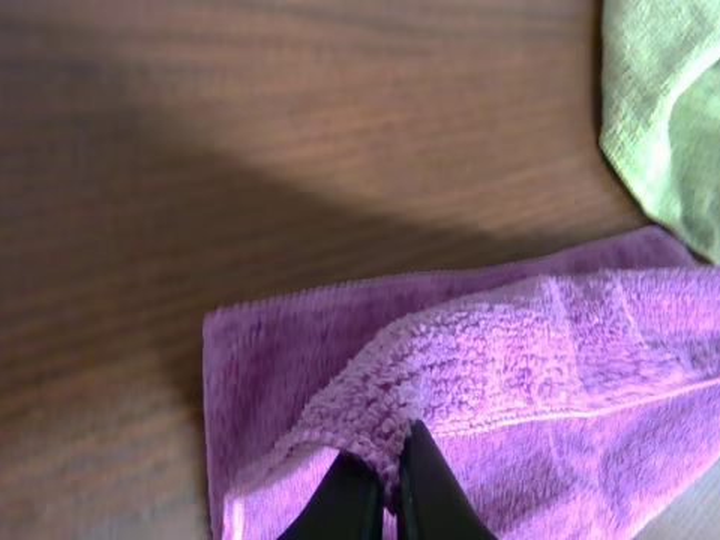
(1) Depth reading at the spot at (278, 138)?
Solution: about 6.9in
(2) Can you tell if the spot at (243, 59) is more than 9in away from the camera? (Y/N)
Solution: N
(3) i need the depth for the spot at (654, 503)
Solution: about 8.1in
